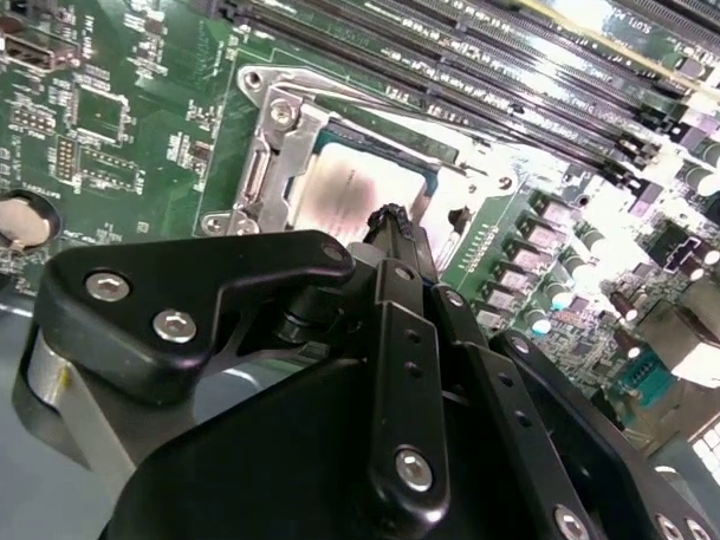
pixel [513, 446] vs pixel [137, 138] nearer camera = Pixel [513, 446].
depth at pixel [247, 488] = 6.0 cm.
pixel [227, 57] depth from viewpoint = 14.9 cm.
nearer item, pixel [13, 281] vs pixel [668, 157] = Pixel [668, 157].
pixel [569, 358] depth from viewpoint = 21.7 cm.
